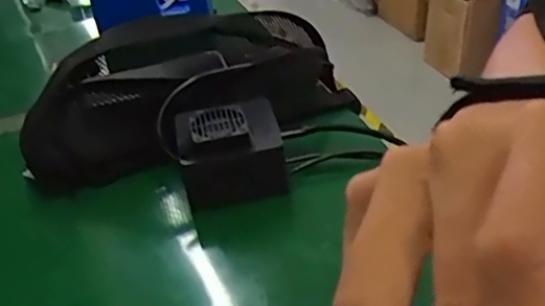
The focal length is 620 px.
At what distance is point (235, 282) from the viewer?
1.314 feet

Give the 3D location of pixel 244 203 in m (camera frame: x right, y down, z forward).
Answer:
(-0.021, 0.038, 0.474)

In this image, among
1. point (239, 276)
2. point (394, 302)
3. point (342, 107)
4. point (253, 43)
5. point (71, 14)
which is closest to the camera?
point (394, 302)

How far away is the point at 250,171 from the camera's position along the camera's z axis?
0.458 metres

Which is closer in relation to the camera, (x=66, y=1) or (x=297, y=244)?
(x=297, y=244)

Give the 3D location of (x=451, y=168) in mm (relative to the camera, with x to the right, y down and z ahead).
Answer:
(45, 4, 159)

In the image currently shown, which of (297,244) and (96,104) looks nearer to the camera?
(297,244)

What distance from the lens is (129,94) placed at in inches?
19.55

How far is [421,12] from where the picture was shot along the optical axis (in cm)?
230.4

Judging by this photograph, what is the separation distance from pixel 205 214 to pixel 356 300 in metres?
0.328

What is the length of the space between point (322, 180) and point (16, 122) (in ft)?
1.029

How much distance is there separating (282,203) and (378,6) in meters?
2.226

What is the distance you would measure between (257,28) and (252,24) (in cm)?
1.6

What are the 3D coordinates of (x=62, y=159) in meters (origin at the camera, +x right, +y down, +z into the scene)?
(-0.170, 0.005, 0.504)

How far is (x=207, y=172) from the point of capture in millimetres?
445

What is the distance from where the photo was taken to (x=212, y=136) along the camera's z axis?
44.5cm

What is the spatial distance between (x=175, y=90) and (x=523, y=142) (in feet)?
1.105

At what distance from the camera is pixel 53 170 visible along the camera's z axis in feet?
1.677

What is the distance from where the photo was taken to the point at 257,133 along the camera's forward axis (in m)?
0.469

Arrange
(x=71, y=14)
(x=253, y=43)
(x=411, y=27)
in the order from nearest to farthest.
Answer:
(x=253, y=43), (x=71, y=14), (x=411, y=27)

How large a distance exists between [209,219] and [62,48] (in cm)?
44.6

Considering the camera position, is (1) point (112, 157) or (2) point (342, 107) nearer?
(1) point (112, 157)

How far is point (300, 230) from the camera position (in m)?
0.470
